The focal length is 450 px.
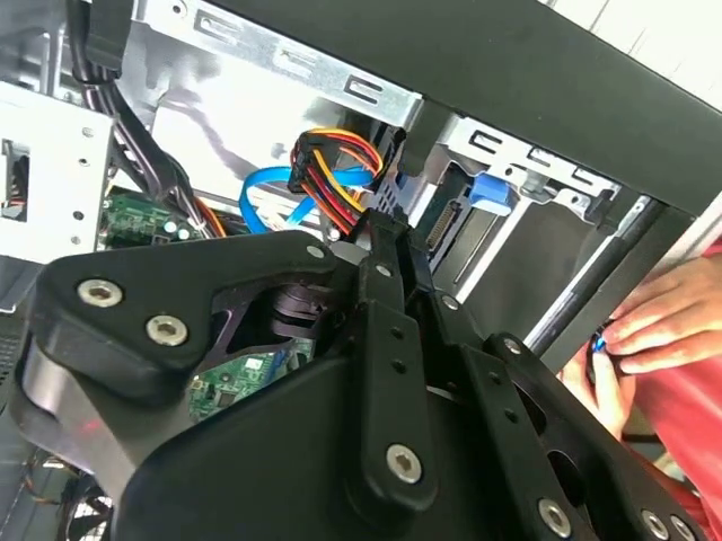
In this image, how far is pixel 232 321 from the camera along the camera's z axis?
0.098 meters

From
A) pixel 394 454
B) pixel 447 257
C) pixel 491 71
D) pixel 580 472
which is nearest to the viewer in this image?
pixel 394 454

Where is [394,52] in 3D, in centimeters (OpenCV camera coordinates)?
(1.0, -6.3, 13.0)

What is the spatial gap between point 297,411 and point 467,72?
114 millimetres

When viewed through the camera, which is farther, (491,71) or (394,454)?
(491,71)

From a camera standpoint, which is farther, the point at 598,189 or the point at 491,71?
the point at 598,189

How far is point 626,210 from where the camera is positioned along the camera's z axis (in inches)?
7.13

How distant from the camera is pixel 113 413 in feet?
0.210

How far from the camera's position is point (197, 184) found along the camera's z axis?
31.9cm

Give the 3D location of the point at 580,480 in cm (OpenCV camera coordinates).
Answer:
(4.5, 4.4, 9.1)

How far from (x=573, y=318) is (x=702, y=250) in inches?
13.77

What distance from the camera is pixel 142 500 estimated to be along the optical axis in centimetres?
5.1

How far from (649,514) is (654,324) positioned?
0.411 metres

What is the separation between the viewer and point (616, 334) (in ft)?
1.428

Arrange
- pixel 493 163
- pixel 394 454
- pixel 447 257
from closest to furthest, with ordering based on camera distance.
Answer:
1. pixel 394 454
2. pixel 493 163
3. pixel 447 257

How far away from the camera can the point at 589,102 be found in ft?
0.485

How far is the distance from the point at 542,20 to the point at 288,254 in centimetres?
10.3

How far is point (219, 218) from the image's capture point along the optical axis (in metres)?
0.323

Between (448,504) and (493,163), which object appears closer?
(448,504)

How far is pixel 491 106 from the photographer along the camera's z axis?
0.143 meters

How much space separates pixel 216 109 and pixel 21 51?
154 millimetres

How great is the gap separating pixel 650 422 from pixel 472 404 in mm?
734

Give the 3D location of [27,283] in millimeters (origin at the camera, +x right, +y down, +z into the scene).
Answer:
(-144, 7, 193)
